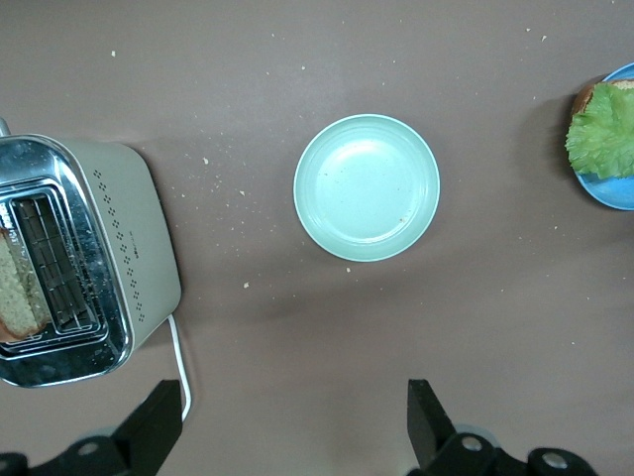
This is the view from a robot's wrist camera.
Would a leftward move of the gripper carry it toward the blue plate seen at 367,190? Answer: no
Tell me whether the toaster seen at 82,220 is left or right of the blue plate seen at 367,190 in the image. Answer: left
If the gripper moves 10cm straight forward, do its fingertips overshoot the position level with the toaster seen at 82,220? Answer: no
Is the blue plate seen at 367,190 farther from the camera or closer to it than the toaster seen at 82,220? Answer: farther
